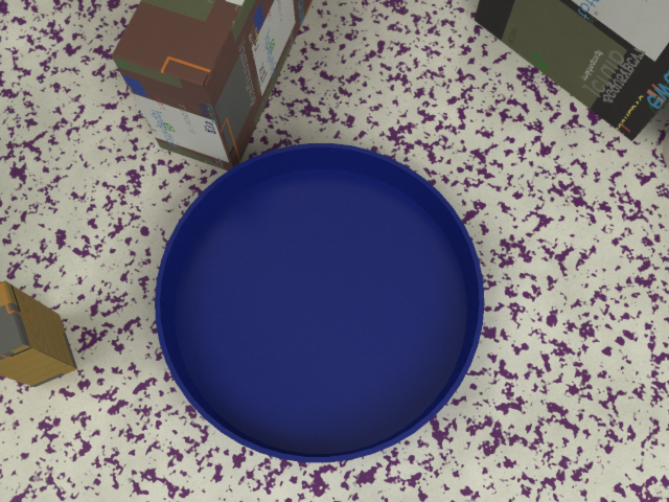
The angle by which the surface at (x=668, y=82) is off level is 90°.
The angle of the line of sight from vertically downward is 18°.
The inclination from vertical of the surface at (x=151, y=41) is 90°.
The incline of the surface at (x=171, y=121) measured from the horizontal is 90°.
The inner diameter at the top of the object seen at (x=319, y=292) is 5.6 in.
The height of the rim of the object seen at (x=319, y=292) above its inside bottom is 0.8 in.
